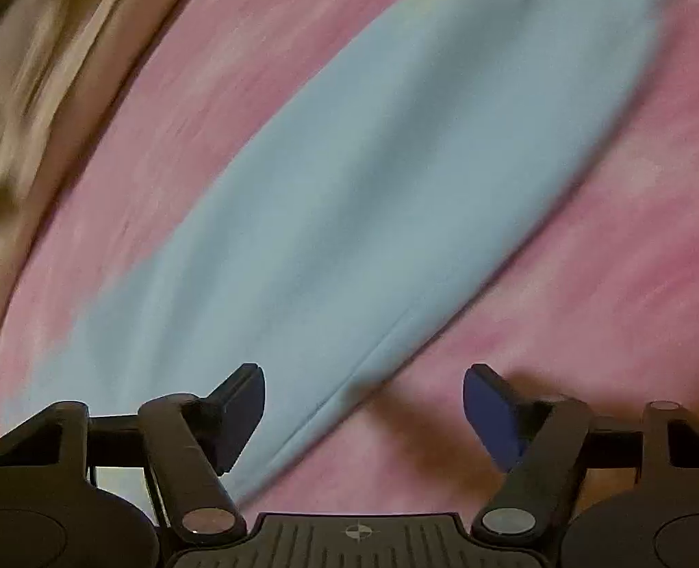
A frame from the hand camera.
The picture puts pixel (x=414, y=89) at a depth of 20.3 cm.
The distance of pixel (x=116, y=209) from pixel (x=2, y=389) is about 25.1 cm.
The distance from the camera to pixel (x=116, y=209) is 36.3 cm.
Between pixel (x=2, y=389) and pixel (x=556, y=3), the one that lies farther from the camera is pixel (x=2, y=389).
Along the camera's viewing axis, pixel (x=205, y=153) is 31.0 cm out.
